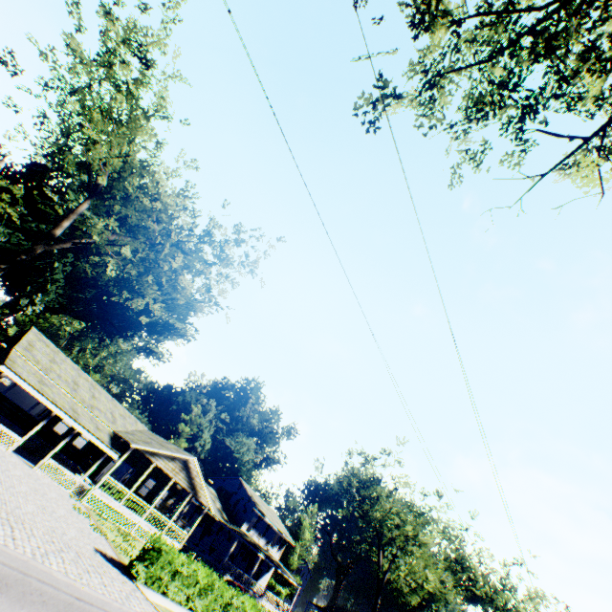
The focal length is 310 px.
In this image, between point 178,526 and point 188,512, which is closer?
point 178,526

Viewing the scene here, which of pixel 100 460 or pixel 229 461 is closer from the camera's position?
pixel 100 460

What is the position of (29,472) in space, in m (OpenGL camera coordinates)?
(-17.15, -10.34, -18.95)

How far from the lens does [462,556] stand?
171ft

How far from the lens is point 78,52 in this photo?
61.7 feet

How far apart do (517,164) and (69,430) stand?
110ft

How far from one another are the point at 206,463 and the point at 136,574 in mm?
51561

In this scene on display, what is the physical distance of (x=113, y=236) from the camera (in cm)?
1895

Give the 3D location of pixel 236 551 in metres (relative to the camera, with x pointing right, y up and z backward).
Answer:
(-9.01, -31.86, -39.75)

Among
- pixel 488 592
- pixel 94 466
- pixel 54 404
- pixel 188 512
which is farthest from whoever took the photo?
pixel 488 592

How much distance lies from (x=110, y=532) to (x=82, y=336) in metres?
49.4

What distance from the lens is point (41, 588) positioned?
9.09m

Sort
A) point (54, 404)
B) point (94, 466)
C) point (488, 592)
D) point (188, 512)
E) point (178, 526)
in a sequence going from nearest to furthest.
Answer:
point (54, 404), point (94, 466), point (178, 526), point (188, 512), point (488, 592)

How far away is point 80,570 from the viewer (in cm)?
1186

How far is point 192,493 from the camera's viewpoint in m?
28.0

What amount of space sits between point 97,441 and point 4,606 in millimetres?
17596

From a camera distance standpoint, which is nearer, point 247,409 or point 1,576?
point 1,576

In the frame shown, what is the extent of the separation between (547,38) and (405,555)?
52.3 m

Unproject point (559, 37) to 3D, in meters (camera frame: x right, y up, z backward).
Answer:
(6.01, 6.34, -7.24)

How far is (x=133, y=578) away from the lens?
15.3 m

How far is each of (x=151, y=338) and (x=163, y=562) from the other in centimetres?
4674

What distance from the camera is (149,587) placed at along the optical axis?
51.5 feet

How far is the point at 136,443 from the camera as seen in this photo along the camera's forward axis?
24.4 m
